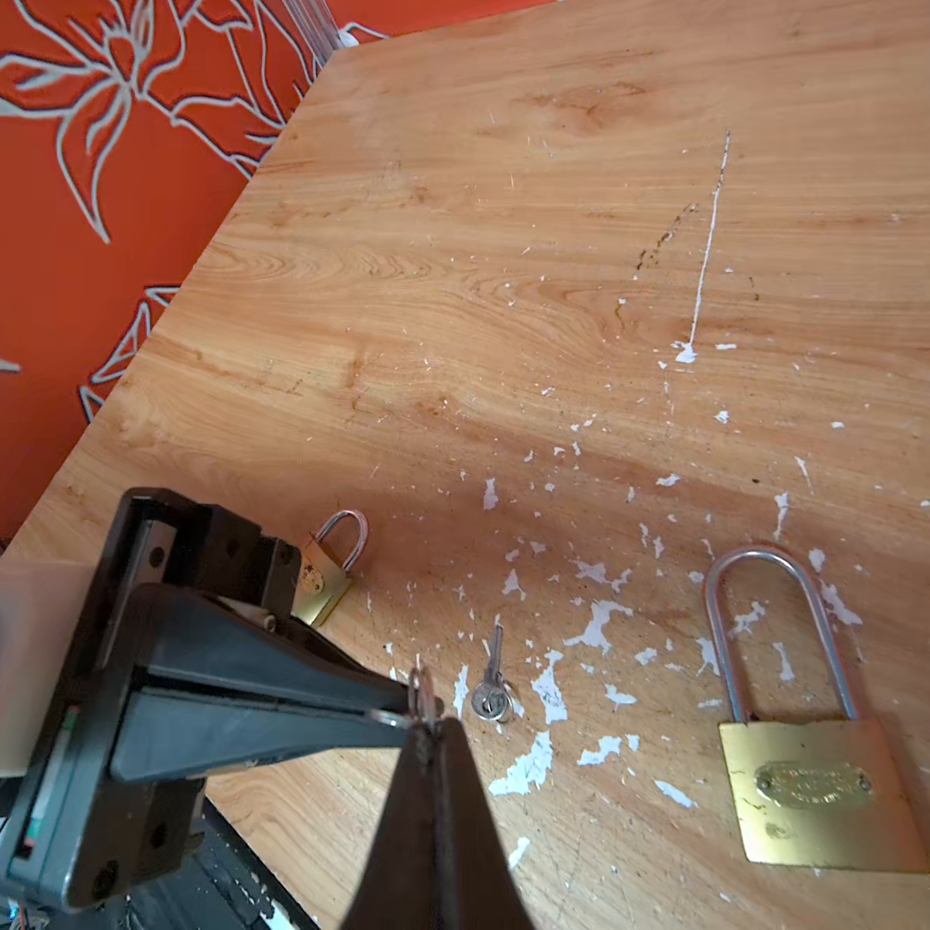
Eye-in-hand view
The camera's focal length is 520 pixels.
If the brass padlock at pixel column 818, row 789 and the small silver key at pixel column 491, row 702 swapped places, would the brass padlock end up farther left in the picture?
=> yes
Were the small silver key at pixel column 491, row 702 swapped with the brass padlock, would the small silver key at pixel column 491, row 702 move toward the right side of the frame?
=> yes
